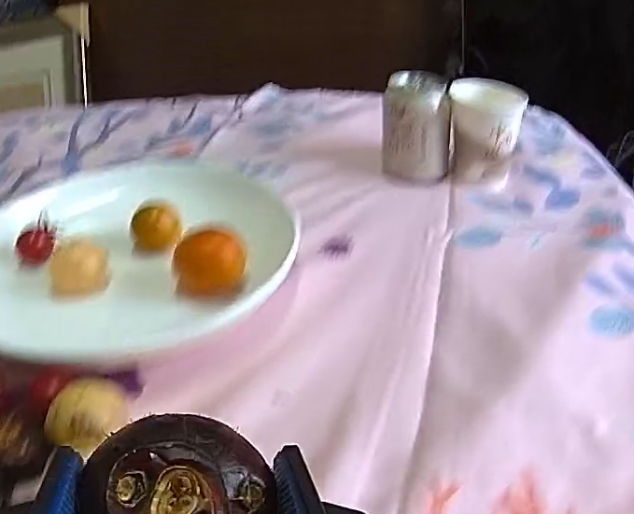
> camera to the surface at [253, 366] distance pls
32.4 centimetres
> How much distance separates the camera from the surface at [323, 120]?
65.7 centimetres
> which one is more distant the surface at [488, 247] or the surface at [321, 361]
The surface at [488, 247]
> Can you tell how far the surface at [389, 244] is from the camera?
43.9 centimetres
